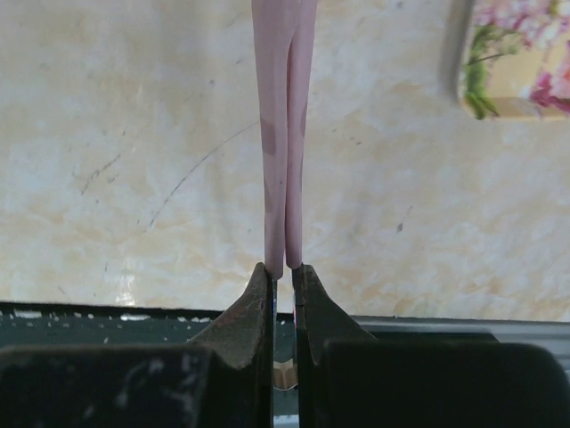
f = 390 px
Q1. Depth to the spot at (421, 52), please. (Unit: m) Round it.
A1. 0.21 m

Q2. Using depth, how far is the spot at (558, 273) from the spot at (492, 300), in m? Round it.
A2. 0.07 m

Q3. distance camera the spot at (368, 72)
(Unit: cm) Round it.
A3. 21 cm

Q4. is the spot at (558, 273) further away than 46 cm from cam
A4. no

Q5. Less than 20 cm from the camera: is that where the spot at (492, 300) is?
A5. no

